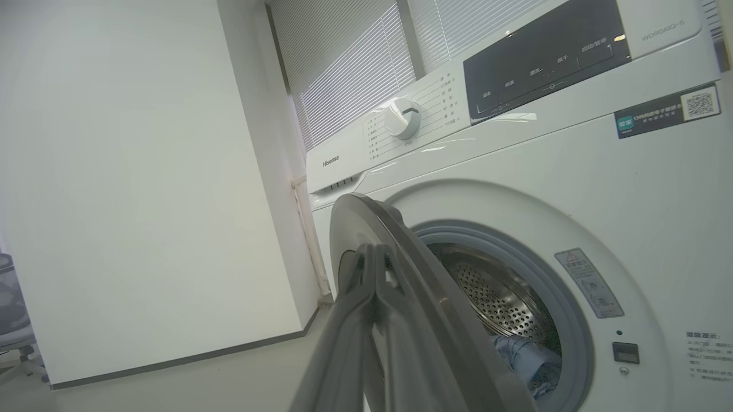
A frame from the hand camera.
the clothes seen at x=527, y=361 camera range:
44.2 cm.
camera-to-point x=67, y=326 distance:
141.8 cm.
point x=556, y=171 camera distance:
28.8 cm.
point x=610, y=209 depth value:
26.6 cm.
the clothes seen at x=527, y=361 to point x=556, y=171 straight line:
32.1 cm.
